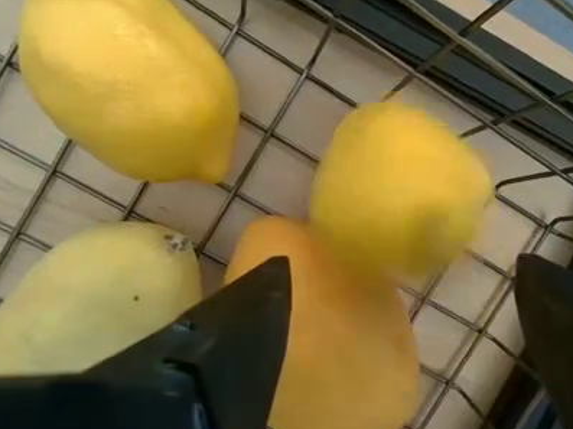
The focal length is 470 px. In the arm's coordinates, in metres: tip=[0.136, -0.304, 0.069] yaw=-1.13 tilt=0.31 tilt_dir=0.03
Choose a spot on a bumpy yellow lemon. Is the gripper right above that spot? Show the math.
Bumpy yellow lemon: pixel (130, 83)
Going straight down, the gripper lands at: (385, 262)
Offset right in the image ≈ -0.065 m
Offset up in the image ≈ 0.047 m
Image right, in the arm's axes = (cos(yaw), sin(yaw)) = (cos(-1.13), sin(-1.13)) = (0.427, -0.904)
Image up, in the arm's axes = (-sin(yaw), cos(yaw)) = (0.904, 0.427)
Move = offset right × image right + offset up × image up = -0.065 × (0.427, -0.904) + 0.047 × (0.904, 0.427) = (0.015, 0.079) m
New position = tip + move = (0.136, -0.304) + (0.015, 0.079) = (0.151, -0.225) m
Distance to move = √(0.015² + 0.079²) = 0.080 m
Lined up (within 0.02 m)? 0.080 ≥ 0.02, so no
